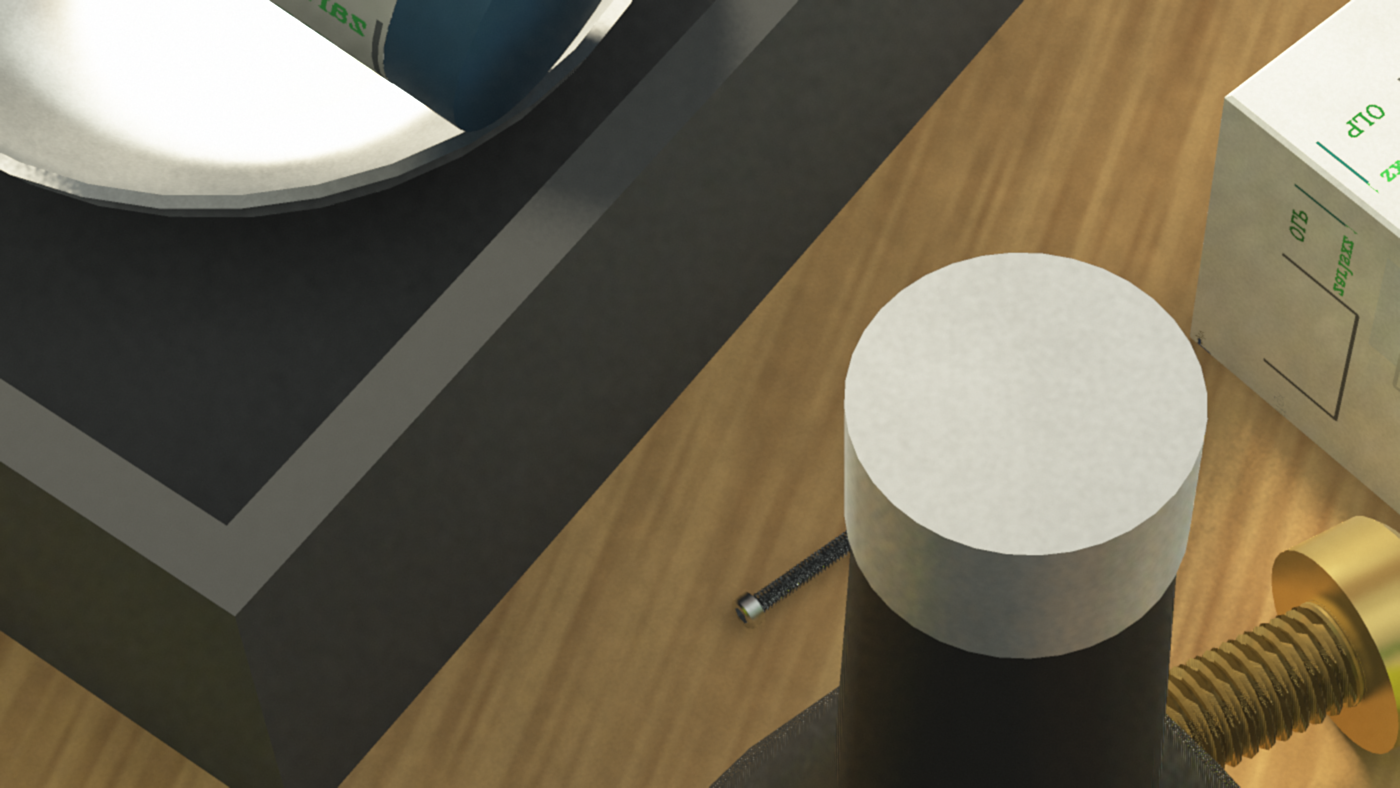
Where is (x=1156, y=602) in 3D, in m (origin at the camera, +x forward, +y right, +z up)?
(0.305, 0.039, -0.018)

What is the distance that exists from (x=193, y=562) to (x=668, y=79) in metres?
0.119

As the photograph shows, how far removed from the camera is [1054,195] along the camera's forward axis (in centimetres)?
67.8

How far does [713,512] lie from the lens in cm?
64.1

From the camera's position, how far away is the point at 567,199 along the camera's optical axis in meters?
0.588

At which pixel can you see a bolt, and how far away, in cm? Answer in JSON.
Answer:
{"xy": [789, 582], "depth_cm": 62.7}

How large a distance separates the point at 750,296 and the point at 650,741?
92 mm

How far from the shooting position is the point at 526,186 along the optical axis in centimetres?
68.0

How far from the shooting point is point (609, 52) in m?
0.697

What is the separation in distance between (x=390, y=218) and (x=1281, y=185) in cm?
17.5

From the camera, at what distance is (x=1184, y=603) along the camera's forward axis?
2.060 ft

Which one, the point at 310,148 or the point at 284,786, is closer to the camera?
the point at 284,786

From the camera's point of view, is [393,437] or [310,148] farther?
[310,148]

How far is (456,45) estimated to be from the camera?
1.945ft

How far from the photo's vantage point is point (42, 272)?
67.2 cm

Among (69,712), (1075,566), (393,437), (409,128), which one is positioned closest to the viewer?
(1075,566)

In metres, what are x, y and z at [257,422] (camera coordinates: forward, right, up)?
(0.652, -0.081, -0.005)

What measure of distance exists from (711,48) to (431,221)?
0.093 metres
